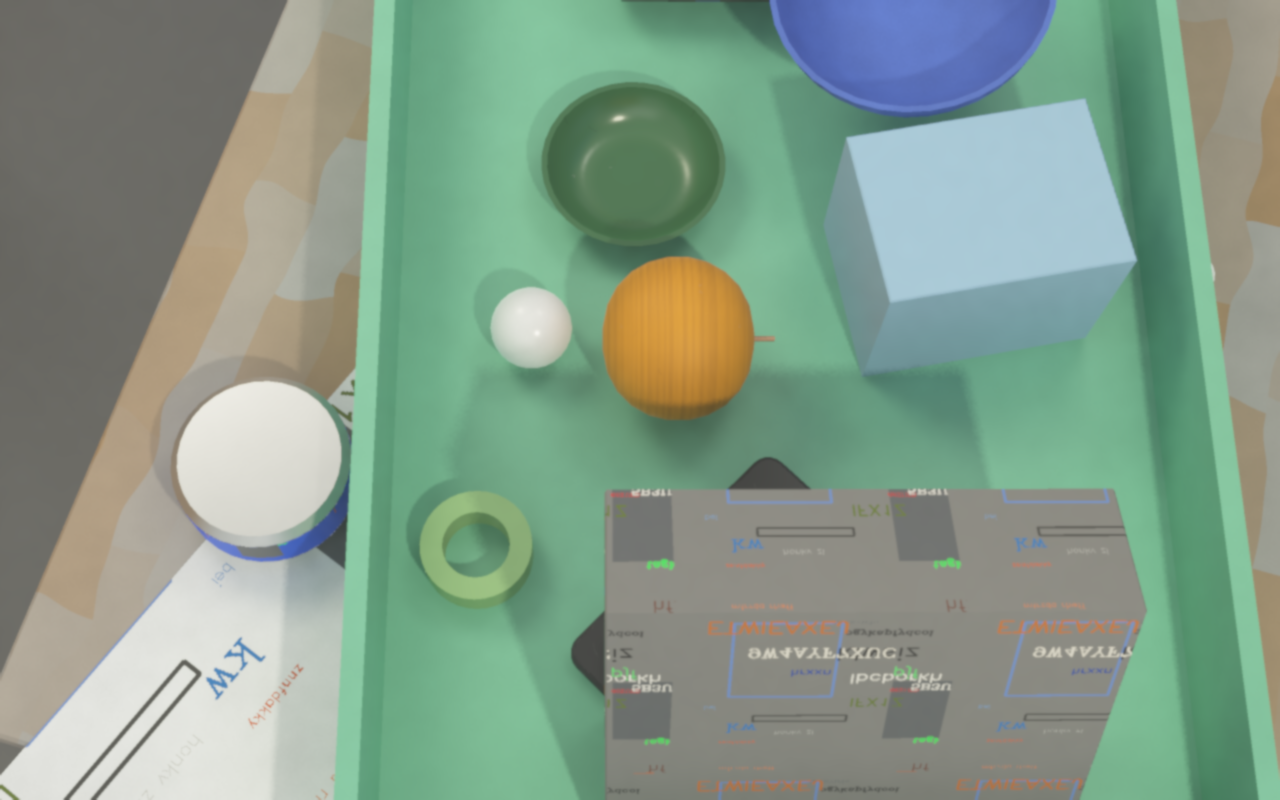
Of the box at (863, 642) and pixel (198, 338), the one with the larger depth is pixel (198, 338).
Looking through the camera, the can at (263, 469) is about 83 centimeters away.
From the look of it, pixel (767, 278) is 91 centimeters from the camera.
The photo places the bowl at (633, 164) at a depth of 92 centimeters.
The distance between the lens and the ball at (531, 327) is 85 centimeters.
